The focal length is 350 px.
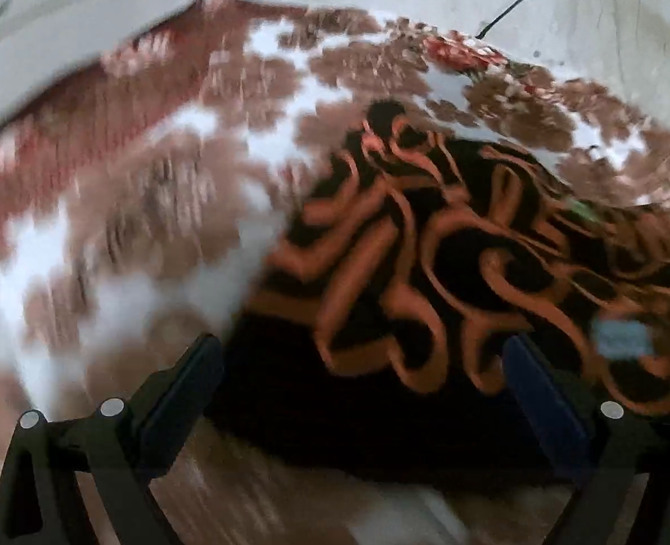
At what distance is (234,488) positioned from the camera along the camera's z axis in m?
0.162

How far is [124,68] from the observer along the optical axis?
0.409 meters

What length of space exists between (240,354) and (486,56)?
714 mm

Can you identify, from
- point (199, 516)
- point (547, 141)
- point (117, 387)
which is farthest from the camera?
point (547, 141)

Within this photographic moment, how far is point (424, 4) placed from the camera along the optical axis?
1.871 ft

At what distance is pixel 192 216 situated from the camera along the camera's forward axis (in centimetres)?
29.1

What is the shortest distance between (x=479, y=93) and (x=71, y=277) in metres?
0.630

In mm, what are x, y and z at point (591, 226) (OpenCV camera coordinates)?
(244, -39, 261)

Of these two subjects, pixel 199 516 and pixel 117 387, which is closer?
pixel 199 516

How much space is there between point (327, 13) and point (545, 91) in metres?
0.506

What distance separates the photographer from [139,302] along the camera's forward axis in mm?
234

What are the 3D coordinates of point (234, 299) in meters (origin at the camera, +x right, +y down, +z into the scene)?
(-0.074, 0.021, 0.247)

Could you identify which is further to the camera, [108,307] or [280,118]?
[280,118]

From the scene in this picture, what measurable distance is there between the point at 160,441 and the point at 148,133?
391mm

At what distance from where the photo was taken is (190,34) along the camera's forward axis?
49.7 cm

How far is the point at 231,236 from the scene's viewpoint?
28.2cm

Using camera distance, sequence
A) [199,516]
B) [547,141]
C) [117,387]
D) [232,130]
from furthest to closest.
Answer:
[547,141] → [232,130] → [117,387] → [199,516]

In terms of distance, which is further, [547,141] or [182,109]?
[547,141]

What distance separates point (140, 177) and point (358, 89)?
1.086 ft

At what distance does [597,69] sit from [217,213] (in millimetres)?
849

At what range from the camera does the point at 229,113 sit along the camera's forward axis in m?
0.389

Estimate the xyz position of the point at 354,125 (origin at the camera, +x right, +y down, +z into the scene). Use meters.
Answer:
(0.022, -0.183, 0.405)

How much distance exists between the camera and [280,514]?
0.156 m
